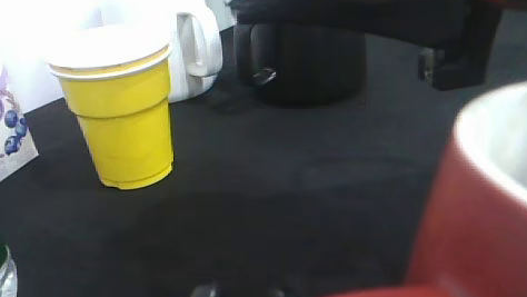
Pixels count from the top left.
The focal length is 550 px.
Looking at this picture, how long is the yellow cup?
Approximately 0.105 metres
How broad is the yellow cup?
Approximately 0.058 metres
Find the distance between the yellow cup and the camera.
Approximately 0.303 metres
